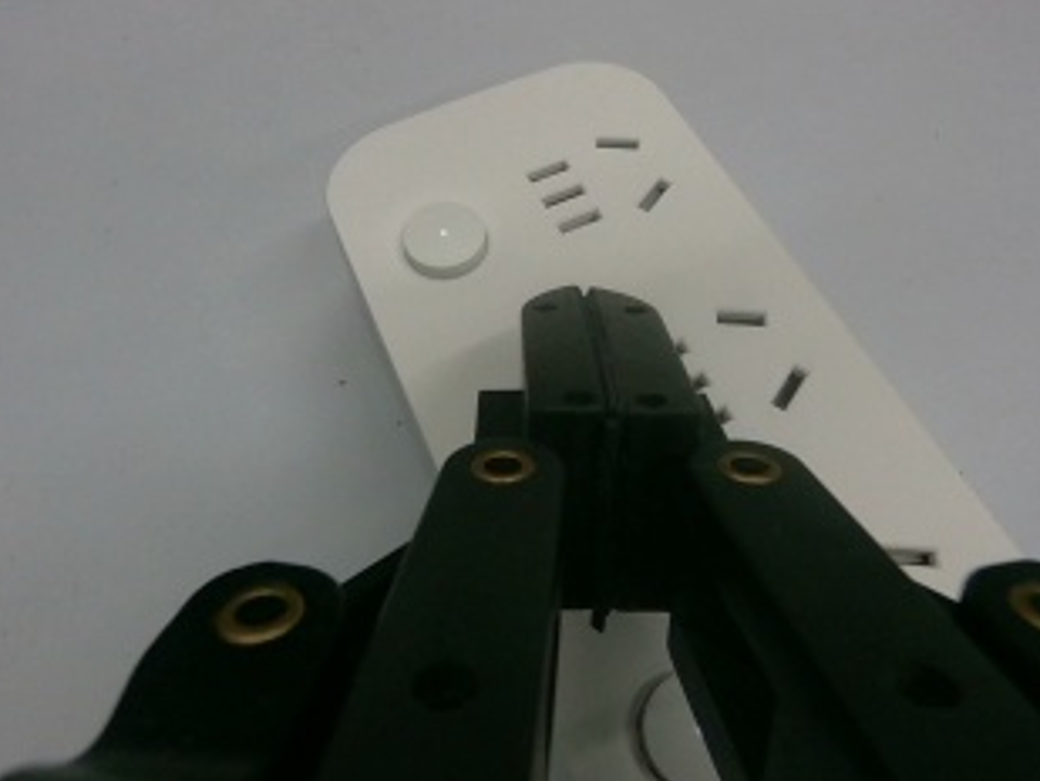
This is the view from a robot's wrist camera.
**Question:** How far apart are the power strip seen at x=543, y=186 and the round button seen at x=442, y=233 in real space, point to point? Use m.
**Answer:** roughly 0.02 m

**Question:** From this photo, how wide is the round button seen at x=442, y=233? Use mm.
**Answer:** roughly 14 mm

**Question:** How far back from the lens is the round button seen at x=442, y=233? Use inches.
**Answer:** It's roughly 5 in from the lens.

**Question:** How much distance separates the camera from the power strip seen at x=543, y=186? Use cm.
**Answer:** Roughly 13 cm from the viewpoint.

